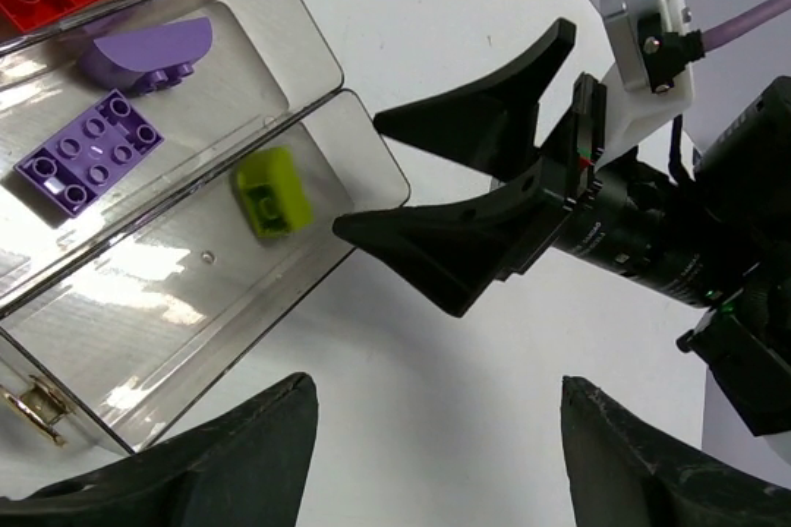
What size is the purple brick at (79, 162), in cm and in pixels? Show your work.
Physical size ~ 6.1 cm
Endpoints: (43, 192), (140, 114)
Size in the image = sqrt((140 - 43)**2 + (192 - 114)**2) = 124 px
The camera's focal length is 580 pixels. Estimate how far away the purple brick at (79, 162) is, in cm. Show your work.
Distance from the camera = focal length * physical size / size in the image = 580 * 6.1 / 124 = 28.5 cm
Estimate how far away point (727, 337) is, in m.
0.282
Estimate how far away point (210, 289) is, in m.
0.338
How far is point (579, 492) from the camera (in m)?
0.126
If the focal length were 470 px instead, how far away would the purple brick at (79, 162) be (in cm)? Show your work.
Distance from the camera = focal length * physical size / size in the image = 470 * 6.1 / 124 = 23.1 cm
